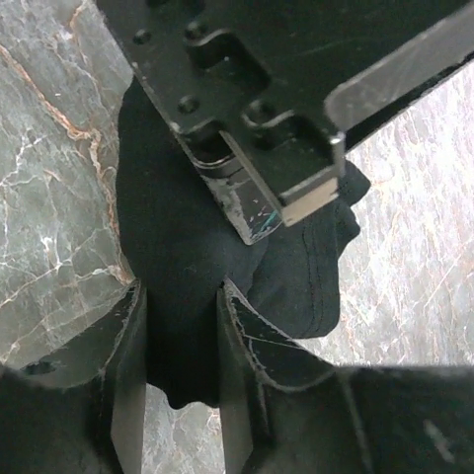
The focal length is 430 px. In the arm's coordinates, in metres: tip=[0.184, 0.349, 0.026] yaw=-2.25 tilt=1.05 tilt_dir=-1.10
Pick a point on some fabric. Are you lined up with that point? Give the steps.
Fabric: at (185, 249)
Spot straight below the gripper: (156, 283)
Offset right in the image ≈ -0.011 m (measured in the arm's xy plane; from this camera angle, the point appears right of the landing spot)
Offset up in the image ≈ 0.013 m
Image right, in the arm's axes = (cos(yaw), sin(yaw)) = (cos(-2.25), sin(-2.25)) = (-0.628, -0.778)
Image up, in the arm's axes = (-sin(yaw), cos(yaw)) = (0.778, -0.628)
Move = offset right × image right + offset up × image up = -0.011 × (-0.628, -0.778) + 0.013 × (0.778, -0.628) = (0.017, 0.000) m
Goal = tip + move = (0.184, 0.349) + (0.017, 0.000) = (0.201, 0.349) m
Length of the move = √(0.017² + 0.000²) = 0.017 m
Lined up (within 0.02 m)? 0.017 < 0.02, so yes
